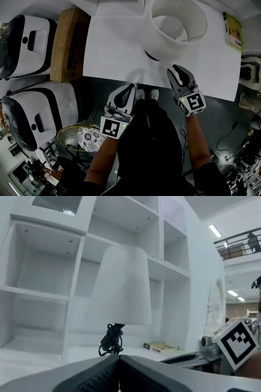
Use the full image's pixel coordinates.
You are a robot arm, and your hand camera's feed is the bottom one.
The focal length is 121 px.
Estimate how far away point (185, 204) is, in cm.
130.6
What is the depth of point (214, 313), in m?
1.290
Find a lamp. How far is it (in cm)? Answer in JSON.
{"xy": [124, 296], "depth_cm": 22.9}
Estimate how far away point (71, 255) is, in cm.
58.8
